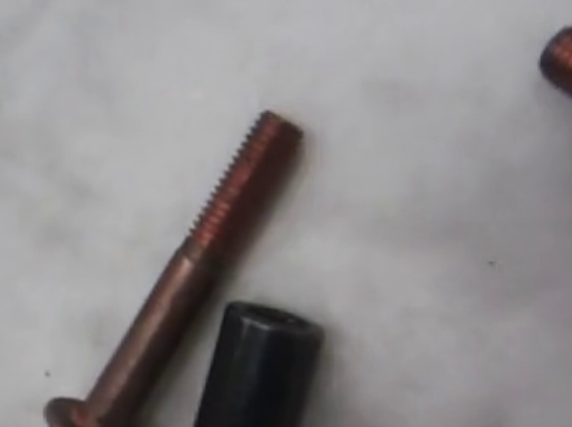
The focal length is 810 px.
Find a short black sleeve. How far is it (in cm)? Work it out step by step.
Pixel: (252, 407)
Endpoints: (200, 398), (299, 425)
Span in pixels = sqrt((299 - 200)^2 + (425 - 398)^2) = 103 px
Real span ≈ 1.8 cm
Depth = focal length * real span / span in pixels = 810 * 1.8 / 103 = 14.2 cm
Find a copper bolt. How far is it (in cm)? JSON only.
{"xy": [176, 303], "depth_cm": 14.2}
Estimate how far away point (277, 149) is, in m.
0.14
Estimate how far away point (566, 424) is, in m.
0.14
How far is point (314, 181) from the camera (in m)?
0.14
